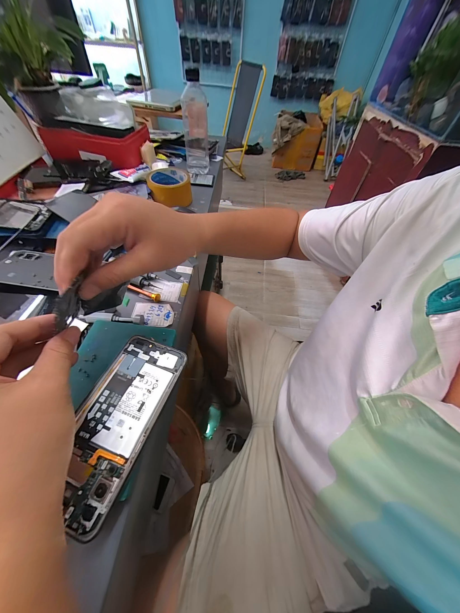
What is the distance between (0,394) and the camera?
126 millimetres

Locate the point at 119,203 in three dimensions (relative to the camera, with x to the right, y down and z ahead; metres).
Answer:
(-0.096, -0.090, 0.179)

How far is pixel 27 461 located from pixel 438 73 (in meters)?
1.437

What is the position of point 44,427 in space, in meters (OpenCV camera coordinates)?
(-0.118, 0.077, 0.131)

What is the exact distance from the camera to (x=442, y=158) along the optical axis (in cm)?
76.0

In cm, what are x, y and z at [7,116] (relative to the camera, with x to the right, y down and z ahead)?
(-48.1, -41.0, 44.5)

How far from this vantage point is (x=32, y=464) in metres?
0.120

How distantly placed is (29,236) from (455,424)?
0.574 meters

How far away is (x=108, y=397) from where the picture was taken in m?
0.210

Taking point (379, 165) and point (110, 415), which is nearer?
point (110, 415)

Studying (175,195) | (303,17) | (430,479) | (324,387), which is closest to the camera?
(430,479)

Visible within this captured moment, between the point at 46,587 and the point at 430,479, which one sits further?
the point at 430,479

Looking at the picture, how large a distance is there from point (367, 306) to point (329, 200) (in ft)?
5.607

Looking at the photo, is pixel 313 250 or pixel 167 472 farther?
pixel 167 472

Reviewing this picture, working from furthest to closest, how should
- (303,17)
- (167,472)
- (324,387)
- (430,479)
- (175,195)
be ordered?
1. (303,17)
2. (167,472)
3. (175,195)
4. (324,387)
5. (430,479)

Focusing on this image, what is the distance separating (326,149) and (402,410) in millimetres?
2625

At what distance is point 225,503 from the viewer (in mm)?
353

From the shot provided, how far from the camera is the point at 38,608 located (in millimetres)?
99

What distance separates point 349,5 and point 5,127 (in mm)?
2582

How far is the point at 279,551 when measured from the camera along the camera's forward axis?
1.009 feet

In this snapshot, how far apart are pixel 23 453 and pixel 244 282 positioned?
1.228 meters

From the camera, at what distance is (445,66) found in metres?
0.740

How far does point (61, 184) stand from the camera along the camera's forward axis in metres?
0.452
